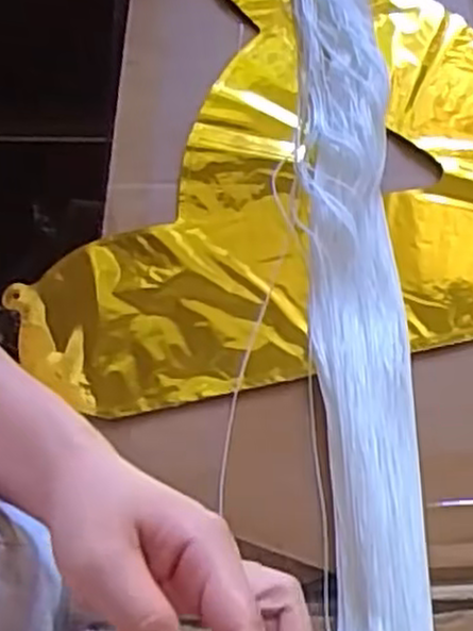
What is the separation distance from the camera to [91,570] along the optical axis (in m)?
0.310

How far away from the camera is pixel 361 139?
17.95 inches

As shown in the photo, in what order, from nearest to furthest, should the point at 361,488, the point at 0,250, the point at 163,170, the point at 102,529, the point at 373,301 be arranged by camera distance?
the point at 102,529 → the point at 361,488 → the point at 373,301 → the point at 163,170 → the point at 0,250

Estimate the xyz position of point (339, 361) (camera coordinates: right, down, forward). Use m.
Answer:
(0.056, 0.023, 0.423)

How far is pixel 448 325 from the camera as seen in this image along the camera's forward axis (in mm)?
441

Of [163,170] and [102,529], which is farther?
[163,170]

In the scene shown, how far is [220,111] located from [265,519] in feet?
0.843

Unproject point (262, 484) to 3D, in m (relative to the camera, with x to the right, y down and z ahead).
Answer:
(0.015, 0.086, 0.427)

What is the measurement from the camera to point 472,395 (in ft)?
1.405

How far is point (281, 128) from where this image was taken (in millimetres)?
508

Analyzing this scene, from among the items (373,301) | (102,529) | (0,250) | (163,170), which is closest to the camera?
(102,529)

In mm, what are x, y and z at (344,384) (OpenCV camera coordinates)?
(57, 35, 417)

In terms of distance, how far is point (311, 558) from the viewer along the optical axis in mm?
409

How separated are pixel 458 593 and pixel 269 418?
5.00 inches

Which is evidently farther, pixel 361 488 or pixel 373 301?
pixel 373 301

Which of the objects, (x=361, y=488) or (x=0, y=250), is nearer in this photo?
(x=361, y=488)

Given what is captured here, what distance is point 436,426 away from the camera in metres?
0.425

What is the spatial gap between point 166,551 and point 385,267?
208 millimetres

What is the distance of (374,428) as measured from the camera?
407 mm

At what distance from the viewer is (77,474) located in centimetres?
33.7

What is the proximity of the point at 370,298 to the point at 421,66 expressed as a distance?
7.28 inches

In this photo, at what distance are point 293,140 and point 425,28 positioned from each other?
0.422 feet

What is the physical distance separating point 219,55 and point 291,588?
35.7 centimetres
